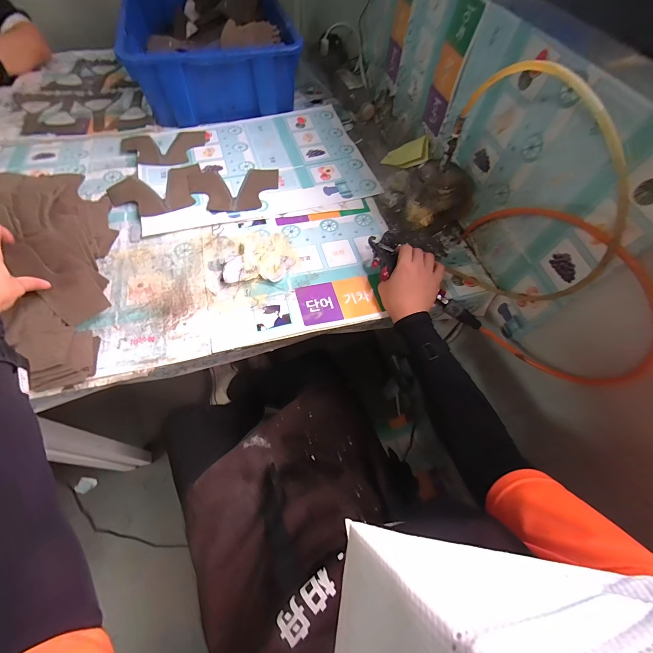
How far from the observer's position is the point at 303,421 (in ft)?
2.234

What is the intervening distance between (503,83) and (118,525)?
4.759 feet

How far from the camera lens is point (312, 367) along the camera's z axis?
753mm

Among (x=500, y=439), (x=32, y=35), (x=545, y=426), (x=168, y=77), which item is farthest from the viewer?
(x=32, y=35)

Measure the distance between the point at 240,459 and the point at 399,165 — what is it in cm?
74.6

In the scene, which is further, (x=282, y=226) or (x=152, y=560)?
(x=152, y=560)

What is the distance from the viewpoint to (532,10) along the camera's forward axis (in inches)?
17.56

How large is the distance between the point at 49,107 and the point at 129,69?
320mm

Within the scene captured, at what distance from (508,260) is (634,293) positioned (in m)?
0.207

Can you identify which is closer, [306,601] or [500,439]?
[306,601]

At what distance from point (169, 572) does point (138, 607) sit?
0.304 ft

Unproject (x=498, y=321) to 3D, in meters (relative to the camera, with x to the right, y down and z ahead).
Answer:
(0.329, -0.009, 0.579)

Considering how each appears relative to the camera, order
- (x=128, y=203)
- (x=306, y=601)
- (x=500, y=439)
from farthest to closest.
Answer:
(x=128, y=203) > (x=500, y=439) > (x=306, y=601)

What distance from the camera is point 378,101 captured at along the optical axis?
0.854 m

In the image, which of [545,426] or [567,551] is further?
[545,426]

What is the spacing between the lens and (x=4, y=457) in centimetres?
27.3

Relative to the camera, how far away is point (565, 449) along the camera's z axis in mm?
497

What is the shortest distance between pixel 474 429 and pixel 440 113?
62.9 cm

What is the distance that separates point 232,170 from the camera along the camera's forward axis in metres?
0.714

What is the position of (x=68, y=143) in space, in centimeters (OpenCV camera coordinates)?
(-64.5, -45.7, 75.8)

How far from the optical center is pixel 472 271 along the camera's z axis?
1.910 ft

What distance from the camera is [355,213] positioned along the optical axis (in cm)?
65.9

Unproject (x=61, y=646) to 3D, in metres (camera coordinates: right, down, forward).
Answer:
(-0.158, 0.191, 0.181)
